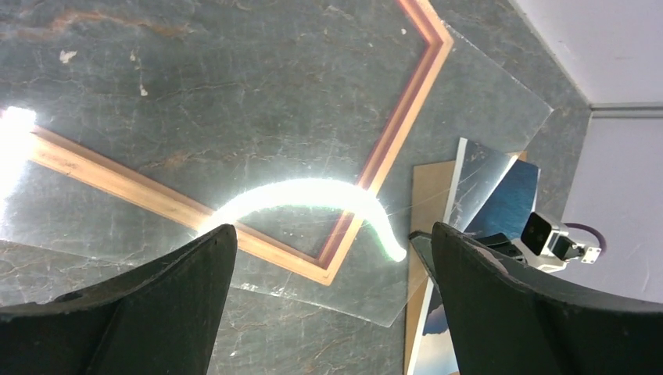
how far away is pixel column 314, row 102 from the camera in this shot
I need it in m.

0.342 m.

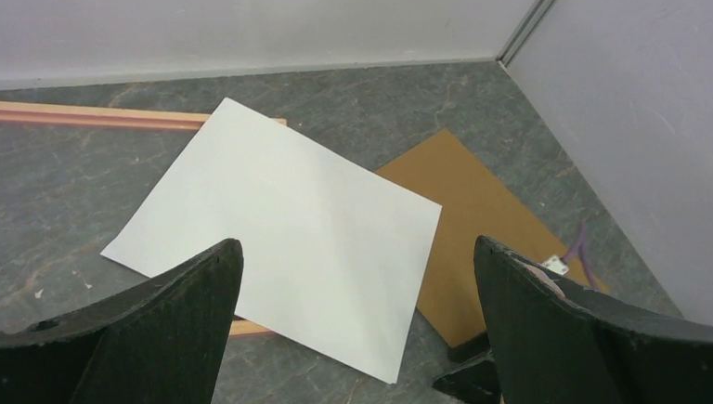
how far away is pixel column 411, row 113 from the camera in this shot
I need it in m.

0.768 m.

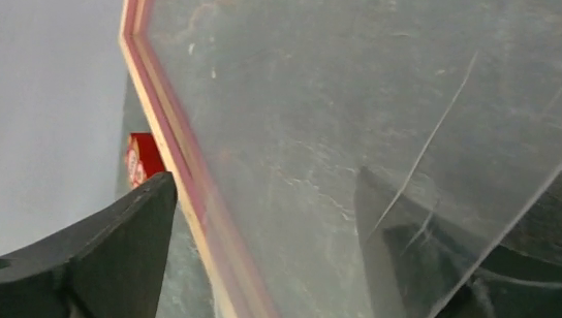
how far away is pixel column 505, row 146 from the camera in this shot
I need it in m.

0.129 m.

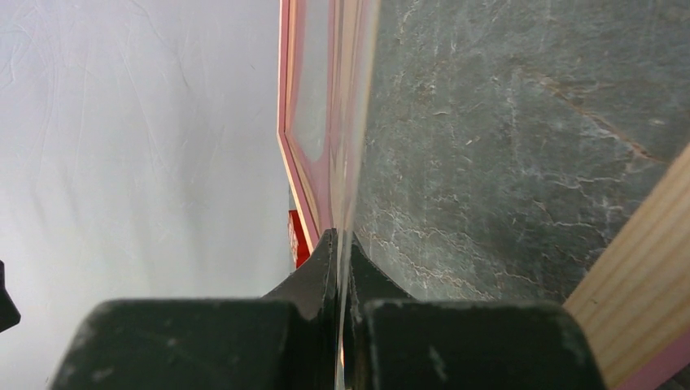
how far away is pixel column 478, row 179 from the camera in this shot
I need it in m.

0.126 m.

